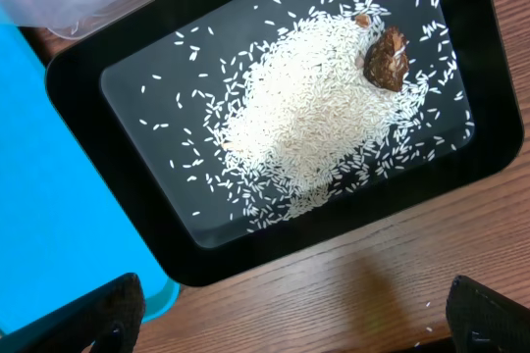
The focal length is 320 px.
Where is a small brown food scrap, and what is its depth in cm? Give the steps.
Pixel: (387, 64)
Edges: (378, 87), (398, 32)
Apparent span = sqrt((398 - 378)^2 + (87 - 32)^2) = 59 px
Physical span: about 3.9 cm
Distance from the camera = focal length * physical span / apparent span = 320 * 3.9 / 59 = 21.2 cm
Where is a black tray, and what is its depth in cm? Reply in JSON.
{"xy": [196, 265], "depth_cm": 26.3}
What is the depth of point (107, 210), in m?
0.268
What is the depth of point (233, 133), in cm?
24.5
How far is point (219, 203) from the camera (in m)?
0.264
